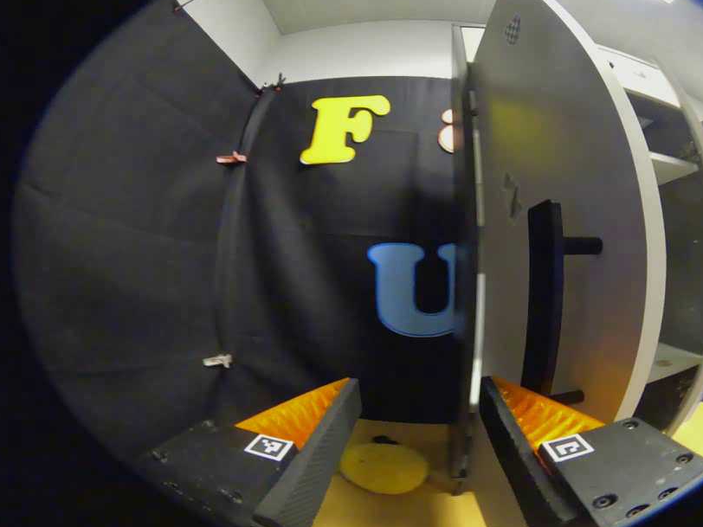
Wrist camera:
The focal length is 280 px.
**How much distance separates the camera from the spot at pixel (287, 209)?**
Approx. 80.9 centimetres

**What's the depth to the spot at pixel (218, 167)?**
Approx. 73.1 centimetres

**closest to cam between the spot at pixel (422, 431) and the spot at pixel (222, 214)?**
The spot at pixel (422, 431)

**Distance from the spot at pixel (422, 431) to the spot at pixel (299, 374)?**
Approx. 41.1 centimetres

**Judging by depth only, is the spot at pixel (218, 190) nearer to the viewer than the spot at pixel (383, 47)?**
Yep

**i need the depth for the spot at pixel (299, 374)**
Approx. 79.5 centimetres

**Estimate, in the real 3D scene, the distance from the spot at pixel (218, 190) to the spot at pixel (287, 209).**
Approx. 23.1 centimetres

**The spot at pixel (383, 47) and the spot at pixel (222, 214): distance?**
Approx. 102.7 centimetres

